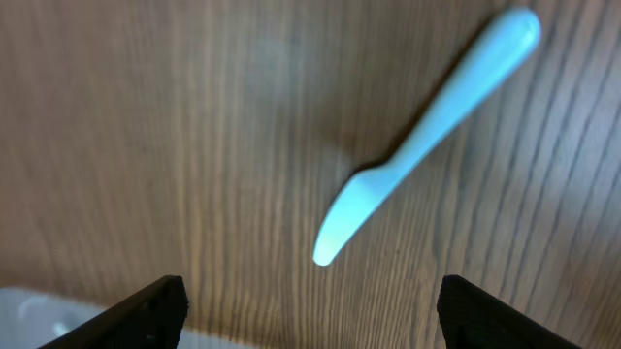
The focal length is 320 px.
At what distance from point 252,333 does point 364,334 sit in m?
0.086

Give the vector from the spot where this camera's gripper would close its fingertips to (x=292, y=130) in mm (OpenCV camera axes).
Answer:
(-9, -60, 89)

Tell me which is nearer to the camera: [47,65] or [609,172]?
[609,172]

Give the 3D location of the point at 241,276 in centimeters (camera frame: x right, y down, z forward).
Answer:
(-4.8, 7.5, 22.6)

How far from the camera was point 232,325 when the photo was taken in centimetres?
24.4

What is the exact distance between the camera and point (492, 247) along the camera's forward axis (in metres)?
0.191

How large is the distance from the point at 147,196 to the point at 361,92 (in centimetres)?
15.7

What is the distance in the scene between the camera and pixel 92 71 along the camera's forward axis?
18.9cm

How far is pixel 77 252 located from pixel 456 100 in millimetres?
286

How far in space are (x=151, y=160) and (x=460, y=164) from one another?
0.622ft

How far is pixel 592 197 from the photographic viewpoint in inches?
6.77

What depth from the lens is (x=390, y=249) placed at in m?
0.201

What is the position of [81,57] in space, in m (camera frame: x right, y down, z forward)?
(-0.136, -0.070, 0.188)

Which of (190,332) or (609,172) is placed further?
(190,332)

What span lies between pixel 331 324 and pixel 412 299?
62 millimetres

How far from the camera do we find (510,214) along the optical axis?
0.182 metres

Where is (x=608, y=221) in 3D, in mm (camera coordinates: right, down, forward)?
(169, 27, 175)

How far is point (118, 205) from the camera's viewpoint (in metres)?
0.220

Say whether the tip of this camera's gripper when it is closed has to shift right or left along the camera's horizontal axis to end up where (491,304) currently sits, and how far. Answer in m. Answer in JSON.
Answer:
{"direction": "right", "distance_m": 0.042}

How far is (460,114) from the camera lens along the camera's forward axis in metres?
0.166

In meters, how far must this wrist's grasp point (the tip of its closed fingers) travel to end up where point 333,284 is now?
0.130

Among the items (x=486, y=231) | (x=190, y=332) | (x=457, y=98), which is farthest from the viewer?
(x=190, y=332)

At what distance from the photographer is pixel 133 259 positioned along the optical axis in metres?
0.236

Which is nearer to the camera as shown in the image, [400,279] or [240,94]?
[240,94]

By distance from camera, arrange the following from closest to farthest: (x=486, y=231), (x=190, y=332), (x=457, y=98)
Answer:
(x=457, y=98) < (x=486, y=231) < (x=190, y=332)

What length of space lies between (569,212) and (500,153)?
5.4cm

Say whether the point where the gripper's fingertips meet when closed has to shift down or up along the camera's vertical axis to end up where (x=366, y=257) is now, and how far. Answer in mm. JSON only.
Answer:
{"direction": "down", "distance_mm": 20}
